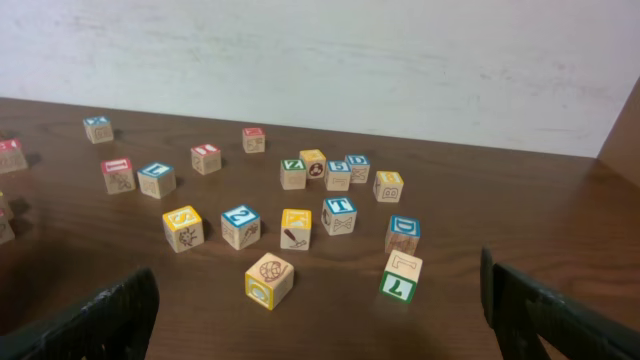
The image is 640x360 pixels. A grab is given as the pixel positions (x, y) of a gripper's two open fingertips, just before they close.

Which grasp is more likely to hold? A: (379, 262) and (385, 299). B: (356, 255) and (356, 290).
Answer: A

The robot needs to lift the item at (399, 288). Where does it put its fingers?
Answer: [[372, 272], [425, 293]]

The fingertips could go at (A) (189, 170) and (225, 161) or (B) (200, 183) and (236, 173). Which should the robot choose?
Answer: A

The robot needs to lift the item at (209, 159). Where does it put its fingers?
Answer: [[185, 167], [227, 161]]

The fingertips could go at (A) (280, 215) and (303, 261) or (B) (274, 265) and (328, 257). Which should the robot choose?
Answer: A

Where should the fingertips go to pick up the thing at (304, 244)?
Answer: [[271, 234], [318, 237]]

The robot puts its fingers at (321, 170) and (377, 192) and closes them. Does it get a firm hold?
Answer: No

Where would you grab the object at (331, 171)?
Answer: [[323, 189], [370, 173]]

